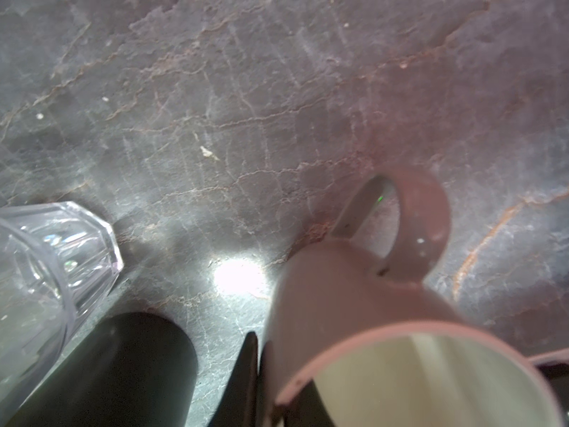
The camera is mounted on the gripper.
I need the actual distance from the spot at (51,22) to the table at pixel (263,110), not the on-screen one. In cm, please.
12.2
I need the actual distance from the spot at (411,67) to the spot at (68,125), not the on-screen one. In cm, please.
20.6
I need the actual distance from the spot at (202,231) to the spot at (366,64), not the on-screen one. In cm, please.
13.8
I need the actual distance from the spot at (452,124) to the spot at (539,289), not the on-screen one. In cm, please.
13.6
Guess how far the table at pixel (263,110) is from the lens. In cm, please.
14.2
